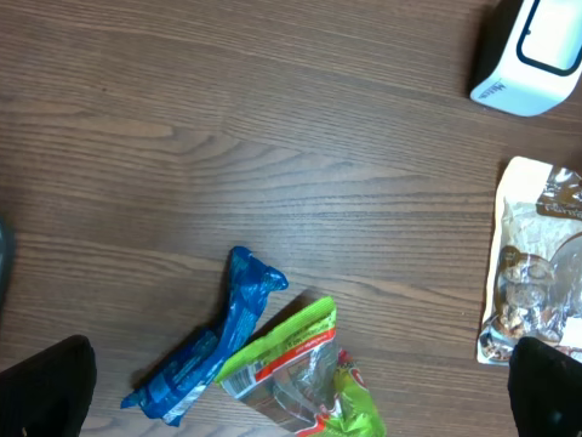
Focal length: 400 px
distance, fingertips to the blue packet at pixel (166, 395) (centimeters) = 29.6
